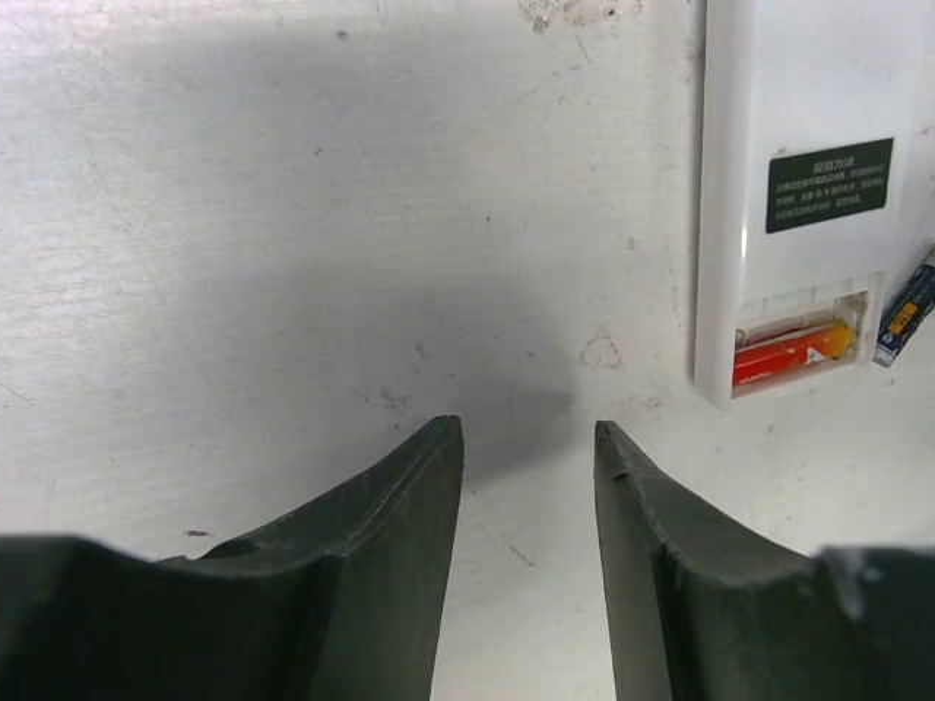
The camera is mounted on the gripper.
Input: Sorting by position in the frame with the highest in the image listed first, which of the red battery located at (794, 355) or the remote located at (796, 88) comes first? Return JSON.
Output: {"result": "the remote"}
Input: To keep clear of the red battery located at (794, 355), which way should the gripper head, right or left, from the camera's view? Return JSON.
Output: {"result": "left"}
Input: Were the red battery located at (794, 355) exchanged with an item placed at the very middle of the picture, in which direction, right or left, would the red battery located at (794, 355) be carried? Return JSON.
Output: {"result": "left"}
